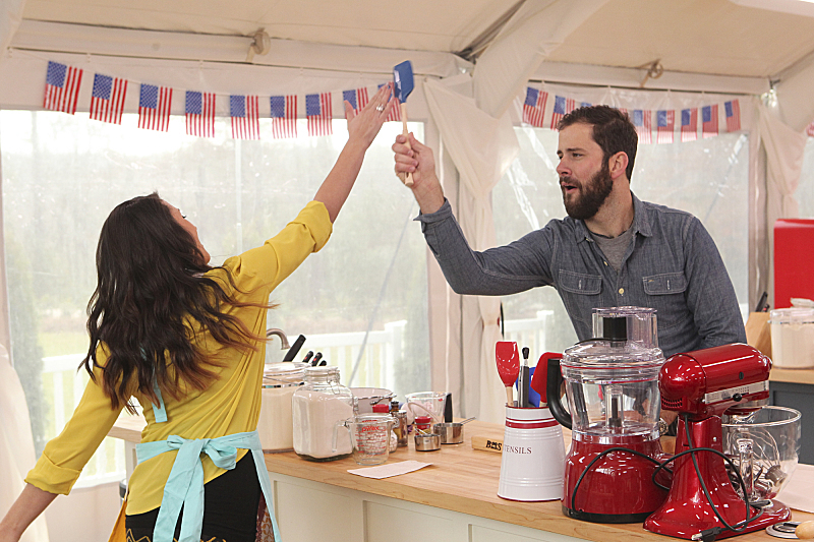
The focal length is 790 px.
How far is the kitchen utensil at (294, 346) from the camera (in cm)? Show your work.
Edges: (303, 334), (286, 361)
Actual size ≈ 10.7 cm
Apparent size = sqrt((303 - 286)^2 + (361 - 334)^2) = 32 px
Distance from the camera = focal length * actual size / apparent size = 790 * 10.7 / 32 = 264.2 cm
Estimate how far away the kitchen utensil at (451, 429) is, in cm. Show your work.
Edges: (433, 425), (475, 418)
Actual size ≈ 12.6 cm
Apparent size = sqrt((475 - 433)^2 + (425 - 418)^2) = 43 px
Distance from the camera = focal length * actual size / apparent size = 790 * 12.6 / 43 = 231.5 cm
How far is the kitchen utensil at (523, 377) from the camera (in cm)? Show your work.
Edges: (525, 347), (522, 407)
Actual size ≈ 13.4 cm
Apparent size = sqrt((525 - 522)^2 + (407 - 347)^2) = 60 px
Distance from the camera = focal length * actual size / apparent size = 790 * 13.4 / 60 = 176.4 cm
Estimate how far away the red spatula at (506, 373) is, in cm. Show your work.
Edges: (505, 341), (510, 406)
Actual size ≈ 15.2 cm
Apparent size = sqrt((510 - 505)^2 + (406 - 341)^2) = 65 px
Distance from the camera = focal length * actual size / apparent size = 790 * 15.2 / 65 = 184.7 cm
